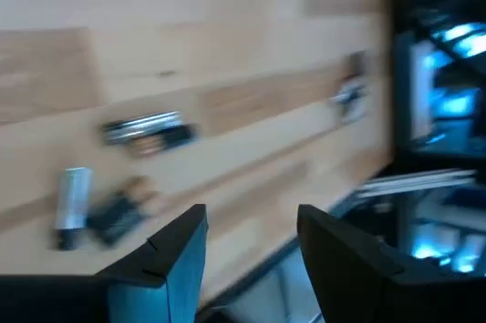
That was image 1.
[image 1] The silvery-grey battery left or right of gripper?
Left.

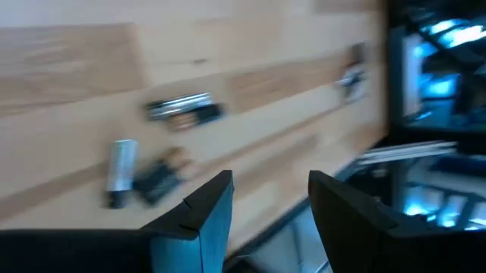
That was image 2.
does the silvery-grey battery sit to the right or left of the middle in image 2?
Left.

